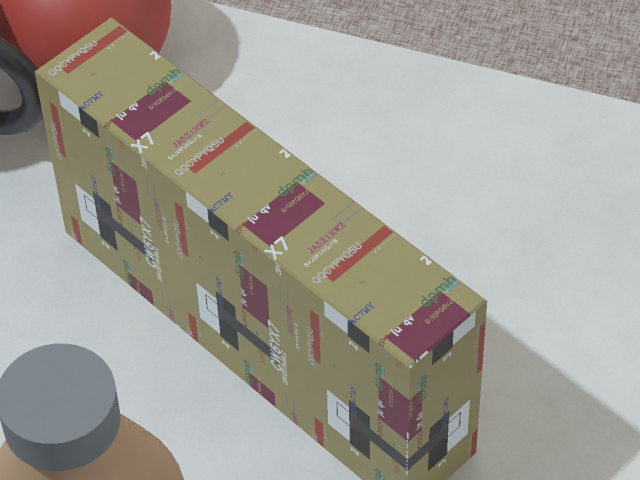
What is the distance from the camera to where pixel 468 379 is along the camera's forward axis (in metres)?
0.67

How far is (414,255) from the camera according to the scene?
2.154 feet

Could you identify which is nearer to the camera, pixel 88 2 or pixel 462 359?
pixel 462 359

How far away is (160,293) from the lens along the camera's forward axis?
2.447ft

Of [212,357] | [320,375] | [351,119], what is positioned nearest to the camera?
[320,375]

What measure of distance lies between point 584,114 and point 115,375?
213mm

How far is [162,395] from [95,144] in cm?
9.4

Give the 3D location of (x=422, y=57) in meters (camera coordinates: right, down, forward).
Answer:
(0.041, -0.073, 0.831)

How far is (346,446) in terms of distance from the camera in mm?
704

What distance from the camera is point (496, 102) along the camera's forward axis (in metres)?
0.81

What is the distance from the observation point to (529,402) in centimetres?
73.1

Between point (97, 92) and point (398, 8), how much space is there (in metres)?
1.31

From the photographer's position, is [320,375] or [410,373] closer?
[410,373]

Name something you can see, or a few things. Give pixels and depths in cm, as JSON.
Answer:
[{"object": "box", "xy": [264, 261], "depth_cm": 66.3}]

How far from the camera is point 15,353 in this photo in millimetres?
748

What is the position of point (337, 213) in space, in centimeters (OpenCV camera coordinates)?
(0.6, -0.9, 66.7)

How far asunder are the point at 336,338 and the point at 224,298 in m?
0.06

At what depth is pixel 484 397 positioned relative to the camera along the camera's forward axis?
73.2cm
